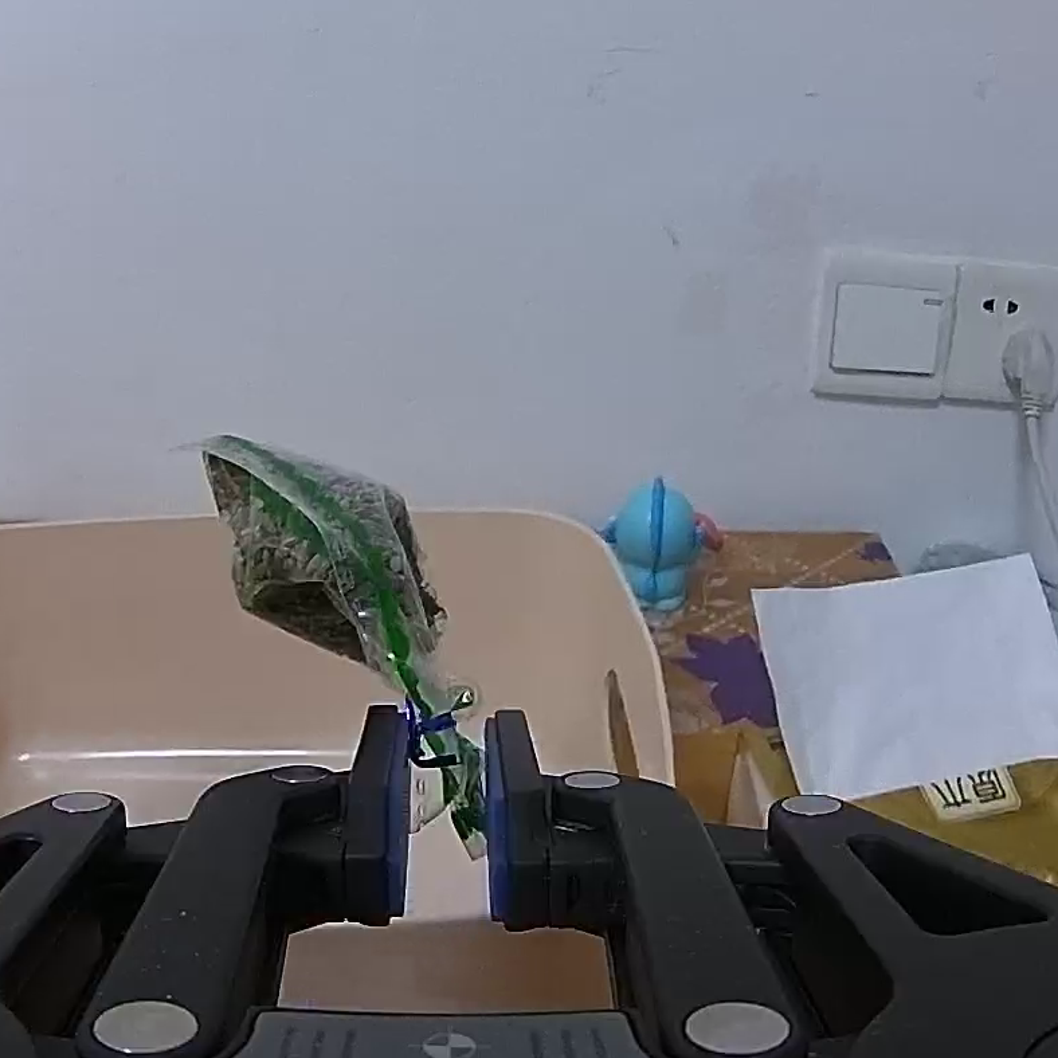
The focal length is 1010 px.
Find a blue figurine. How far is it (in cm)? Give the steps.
Position in the image: (661, 532)
Endpoints: (617, 516), (689, 572)
Apparent size = sqrt((689 - 617)^2 + (572 - 516)^2) = 91 px
Actual size ≈ 4.9 cm
Depth = focal length * actual size / apparent size = 1010 * 4.9 / 91 = 54.4 cm
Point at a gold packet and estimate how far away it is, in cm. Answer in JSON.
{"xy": [1057, 823], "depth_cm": 27.6}
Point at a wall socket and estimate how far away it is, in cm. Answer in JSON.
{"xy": [996, 296], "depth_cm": 52.5}
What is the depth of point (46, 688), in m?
0.410
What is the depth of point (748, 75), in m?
0.493
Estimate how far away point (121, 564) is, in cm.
38.8
